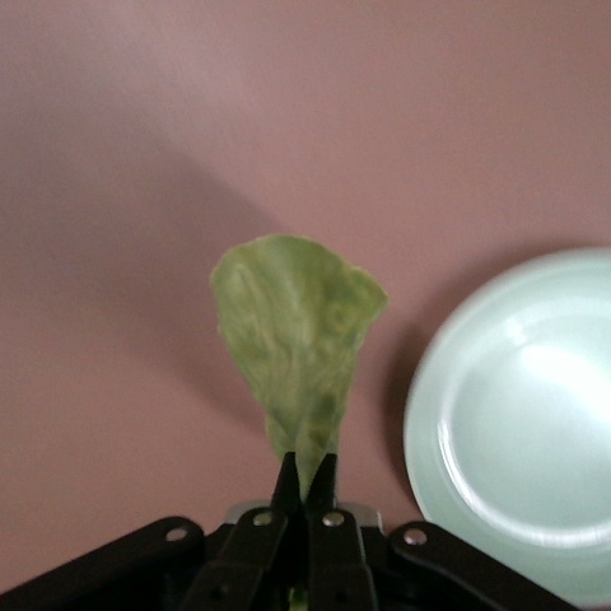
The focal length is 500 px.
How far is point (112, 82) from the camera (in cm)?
27.3
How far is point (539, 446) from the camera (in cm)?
28.6
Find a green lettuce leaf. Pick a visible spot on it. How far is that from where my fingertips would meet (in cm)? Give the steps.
Where the fingertips would meet: pixel (310, 497), depth ≈ 16.4 cm
Green lettuce leaf: pixel (297, 331), depth ≈ 18.5 cm
Ahead = object depth - fingertip depth = 18.5 - 16.4 = 2.1 cm
Right of the fingertips ≈ -0.6 cm
Down from the fingertips ≈ -5.5 cm
Distance = √(ahead² + right² + down²) = √(2.1² + (-0.6)² + (-5.5)²) = 5.9 cm
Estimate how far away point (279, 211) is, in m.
0.281
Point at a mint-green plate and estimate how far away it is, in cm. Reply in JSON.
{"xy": [579, 420], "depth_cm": 28.4}
